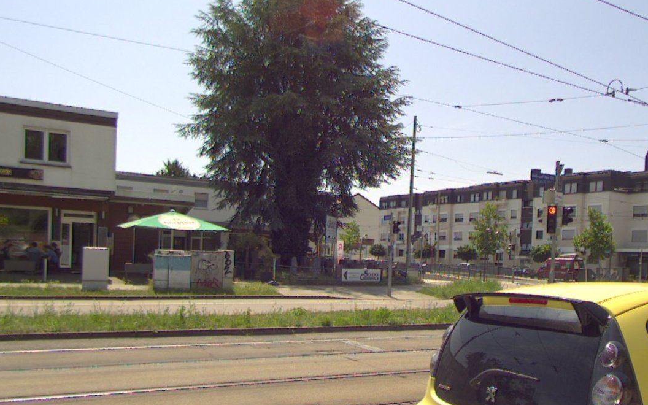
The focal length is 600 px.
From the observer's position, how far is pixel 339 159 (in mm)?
35231

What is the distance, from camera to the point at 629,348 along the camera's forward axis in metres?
2.81

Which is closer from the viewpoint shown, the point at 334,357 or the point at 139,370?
the point at 139,370

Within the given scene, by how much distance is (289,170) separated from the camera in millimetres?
37571

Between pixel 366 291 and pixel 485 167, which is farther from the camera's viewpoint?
pixel 485 167

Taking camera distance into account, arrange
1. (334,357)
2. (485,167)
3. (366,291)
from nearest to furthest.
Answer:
(334,357) → (366,291) → (485,167)

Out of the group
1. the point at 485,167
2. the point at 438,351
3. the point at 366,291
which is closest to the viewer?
the point at 438,351

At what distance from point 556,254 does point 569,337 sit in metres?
66.4

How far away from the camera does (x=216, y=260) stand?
2271 centimetres

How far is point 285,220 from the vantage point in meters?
37.5

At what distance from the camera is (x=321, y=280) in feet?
92.2

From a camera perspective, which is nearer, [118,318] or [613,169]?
[118,318]

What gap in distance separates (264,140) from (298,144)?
2637mm

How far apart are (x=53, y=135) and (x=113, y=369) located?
2538cm

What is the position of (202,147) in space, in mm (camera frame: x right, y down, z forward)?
(-7716, -3273, 39576)

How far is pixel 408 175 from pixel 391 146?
5.25 metres

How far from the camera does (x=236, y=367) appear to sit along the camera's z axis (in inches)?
298

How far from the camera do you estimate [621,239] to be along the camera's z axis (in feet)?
233

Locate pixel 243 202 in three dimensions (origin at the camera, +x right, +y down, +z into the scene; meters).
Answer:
(-4.71, 0.08, 36.23)

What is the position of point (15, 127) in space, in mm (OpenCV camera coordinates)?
(-12386, -2809, 25408)

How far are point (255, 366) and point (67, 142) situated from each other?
21.3m

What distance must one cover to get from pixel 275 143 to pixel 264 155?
1.57m

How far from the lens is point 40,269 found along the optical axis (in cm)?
2298
